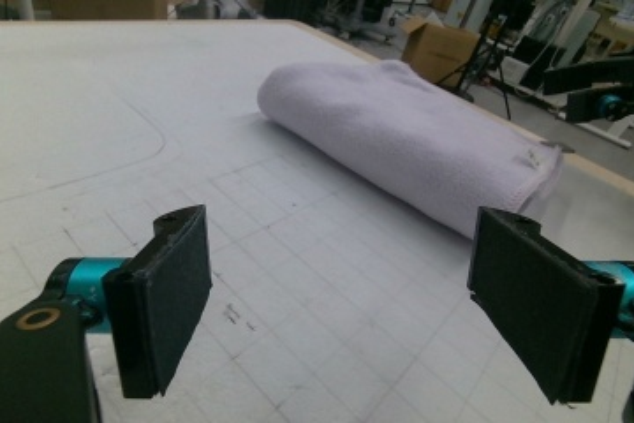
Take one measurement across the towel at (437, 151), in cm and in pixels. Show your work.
Actual size ~ 17.9 cm
Opposite edges: (285, 67), (529, 202)
Size in the image = sqrt((529 - 285)**2 + (202 - 67)**2) = 279 px
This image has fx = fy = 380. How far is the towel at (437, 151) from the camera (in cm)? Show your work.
Distance from the camera = focal length * actual size / size in the image = 380 * 17.9 / 279 = 24.4 cm
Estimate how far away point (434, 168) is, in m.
0.223
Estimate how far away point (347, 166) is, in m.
0.257
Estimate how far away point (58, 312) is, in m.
0.061
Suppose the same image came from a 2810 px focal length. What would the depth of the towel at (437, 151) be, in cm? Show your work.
Distance from the camera = focal length * actual size / size in the image = 2810 * 17.9 / 279 = 180.3 cm
